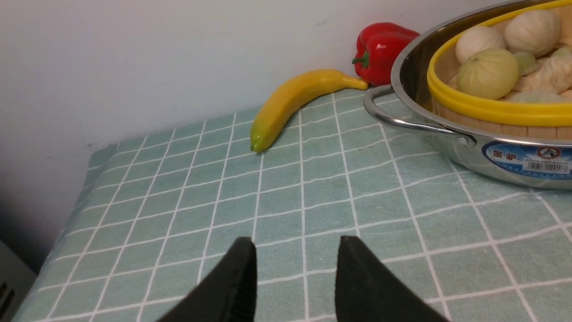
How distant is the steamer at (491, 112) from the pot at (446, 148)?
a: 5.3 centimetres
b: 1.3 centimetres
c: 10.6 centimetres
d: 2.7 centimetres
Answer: a
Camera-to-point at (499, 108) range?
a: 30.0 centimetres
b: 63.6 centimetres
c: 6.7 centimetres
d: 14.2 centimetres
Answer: a
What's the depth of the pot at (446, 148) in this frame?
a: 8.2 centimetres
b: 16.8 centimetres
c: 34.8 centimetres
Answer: c
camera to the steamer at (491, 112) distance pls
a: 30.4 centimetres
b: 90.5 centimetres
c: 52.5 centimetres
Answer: a
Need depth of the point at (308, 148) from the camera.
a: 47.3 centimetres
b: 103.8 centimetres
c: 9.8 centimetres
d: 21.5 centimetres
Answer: a
